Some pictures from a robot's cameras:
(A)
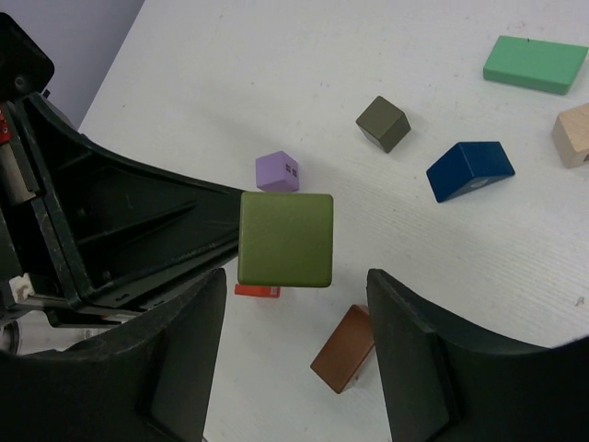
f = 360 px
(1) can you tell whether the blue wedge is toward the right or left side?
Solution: right
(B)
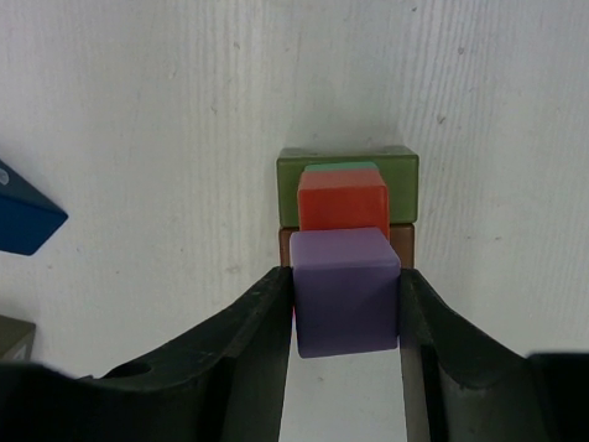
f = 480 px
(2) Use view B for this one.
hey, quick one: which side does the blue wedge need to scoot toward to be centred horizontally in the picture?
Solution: right
